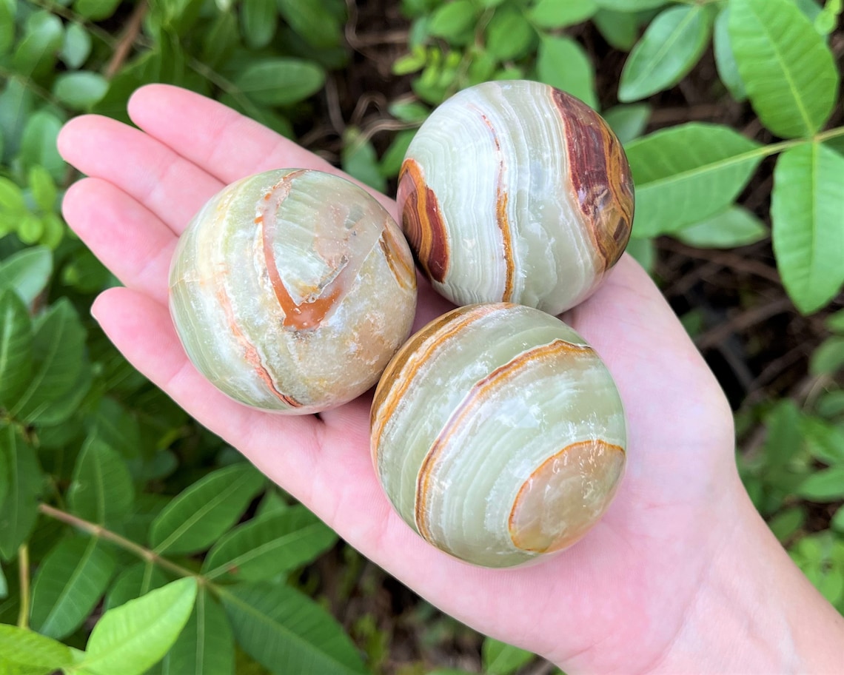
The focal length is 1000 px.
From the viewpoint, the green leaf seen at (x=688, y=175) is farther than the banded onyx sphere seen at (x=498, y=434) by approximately 3.6 cm.
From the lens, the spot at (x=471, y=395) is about 21.6 cm away.
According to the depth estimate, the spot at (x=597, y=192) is 23.2 cm from the camera.
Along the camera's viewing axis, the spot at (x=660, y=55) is 26.3 cm out.
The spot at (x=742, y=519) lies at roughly 25.9 cm from the camera.
